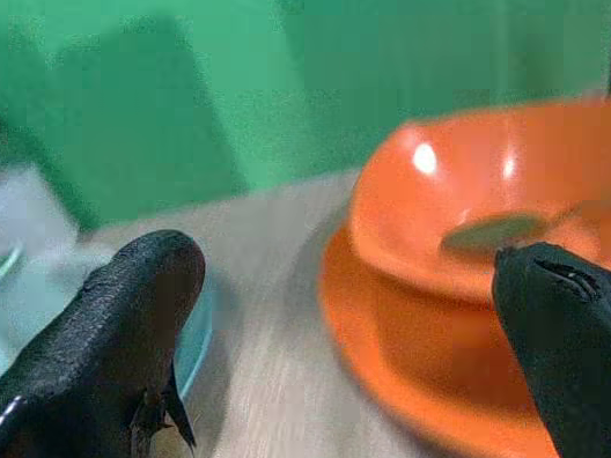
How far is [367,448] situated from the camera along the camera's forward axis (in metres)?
0.214

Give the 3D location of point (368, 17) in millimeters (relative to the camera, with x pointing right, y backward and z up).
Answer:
(50, -369, 167)

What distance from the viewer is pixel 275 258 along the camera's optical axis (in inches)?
14.17

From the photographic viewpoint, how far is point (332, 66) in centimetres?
39.1

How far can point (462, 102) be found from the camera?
1.308 feet

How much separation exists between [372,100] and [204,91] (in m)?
0.146

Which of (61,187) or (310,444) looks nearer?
(310,444)

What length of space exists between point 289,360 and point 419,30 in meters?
0.272

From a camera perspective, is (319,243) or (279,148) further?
(279,148)

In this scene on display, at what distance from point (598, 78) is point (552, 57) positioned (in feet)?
0.148

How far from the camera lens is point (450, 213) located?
0.312 meters

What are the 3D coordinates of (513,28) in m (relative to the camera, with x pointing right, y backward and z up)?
(0.163, -0.365, 0.158)

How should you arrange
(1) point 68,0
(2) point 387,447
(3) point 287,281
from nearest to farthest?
(2) point 387,447, (3) point 287,281, (1) point 68,0

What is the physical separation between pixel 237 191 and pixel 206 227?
0.162 feet

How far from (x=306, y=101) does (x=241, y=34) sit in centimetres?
7.6

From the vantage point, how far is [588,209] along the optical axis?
0.266 m

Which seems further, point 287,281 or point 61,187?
point 61,187

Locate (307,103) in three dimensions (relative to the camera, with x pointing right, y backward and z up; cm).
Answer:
(0.2, -40.9, 10.9)

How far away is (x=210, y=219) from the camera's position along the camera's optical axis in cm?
44.7

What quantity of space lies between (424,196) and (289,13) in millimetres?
185

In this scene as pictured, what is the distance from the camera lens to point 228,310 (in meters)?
0.322

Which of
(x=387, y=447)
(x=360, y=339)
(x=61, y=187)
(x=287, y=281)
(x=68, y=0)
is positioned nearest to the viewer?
(x=387, y=447)

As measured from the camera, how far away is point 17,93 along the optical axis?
0.422 m
